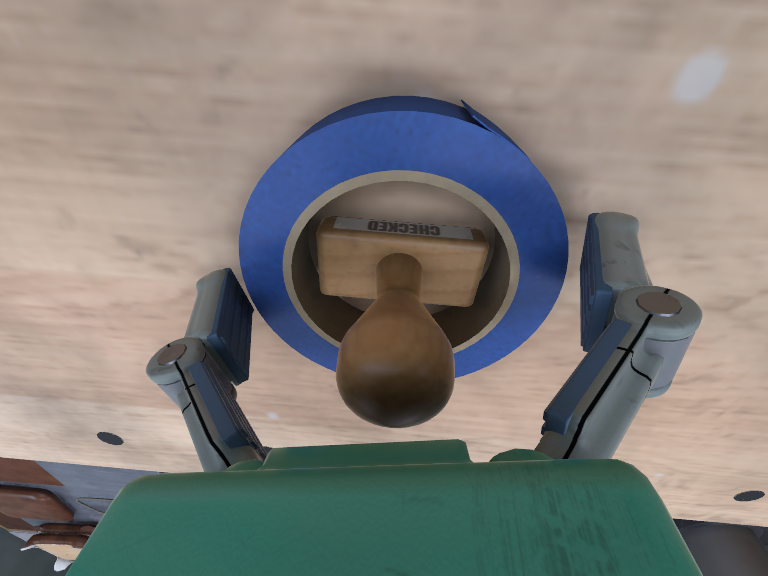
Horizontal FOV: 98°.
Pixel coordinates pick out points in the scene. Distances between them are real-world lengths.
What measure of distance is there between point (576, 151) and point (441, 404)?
0.309ft

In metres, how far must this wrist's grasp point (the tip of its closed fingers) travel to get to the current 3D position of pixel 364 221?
0.021

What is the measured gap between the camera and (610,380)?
0.062m

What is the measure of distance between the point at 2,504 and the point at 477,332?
2.838 metres

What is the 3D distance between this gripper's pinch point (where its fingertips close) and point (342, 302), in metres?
0.041

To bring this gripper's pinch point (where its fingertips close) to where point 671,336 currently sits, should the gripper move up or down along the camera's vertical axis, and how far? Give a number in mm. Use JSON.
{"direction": "down", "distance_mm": 17}

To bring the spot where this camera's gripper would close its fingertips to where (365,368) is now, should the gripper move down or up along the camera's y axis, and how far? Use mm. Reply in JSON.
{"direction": "down", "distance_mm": 26}

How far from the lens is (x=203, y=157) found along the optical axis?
4.74 inches

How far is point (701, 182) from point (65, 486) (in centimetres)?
255.9

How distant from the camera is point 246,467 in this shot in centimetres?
6.2

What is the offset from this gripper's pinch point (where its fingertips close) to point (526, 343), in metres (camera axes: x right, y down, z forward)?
(0.065, 0.035, 0.041)

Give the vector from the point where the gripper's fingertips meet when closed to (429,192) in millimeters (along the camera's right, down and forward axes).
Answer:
(11, -27, -3)

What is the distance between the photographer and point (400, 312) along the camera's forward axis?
0.085m

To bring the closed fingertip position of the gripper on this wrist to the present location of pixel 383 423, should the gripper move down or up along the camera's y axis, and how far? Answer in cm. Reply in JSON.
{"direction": "down", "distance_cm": 4.0}

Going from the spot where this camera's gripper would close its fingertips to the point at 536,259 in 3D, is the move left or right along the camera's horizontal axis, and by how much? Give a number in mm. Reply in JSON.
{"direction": "right", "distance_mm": 44}

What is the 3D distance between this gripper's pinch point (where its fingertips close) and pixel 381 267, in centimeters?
1.1

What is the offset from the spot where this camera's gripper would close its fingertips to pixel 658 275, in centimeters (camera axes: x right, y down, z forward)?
(10.8, 0.2, 1.2)

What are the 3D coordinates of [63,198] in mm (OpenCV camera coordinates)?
(-127, -36, 134)

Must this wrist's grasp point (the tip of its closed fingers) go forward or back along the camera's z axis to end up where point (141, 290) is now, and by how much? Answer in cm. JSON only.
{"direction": "forward", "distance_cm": 3.4}

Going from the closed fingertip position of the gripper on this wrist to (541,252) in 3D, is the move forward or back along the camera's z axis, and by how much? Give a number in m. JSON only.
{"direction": "back", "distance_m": 0.019}
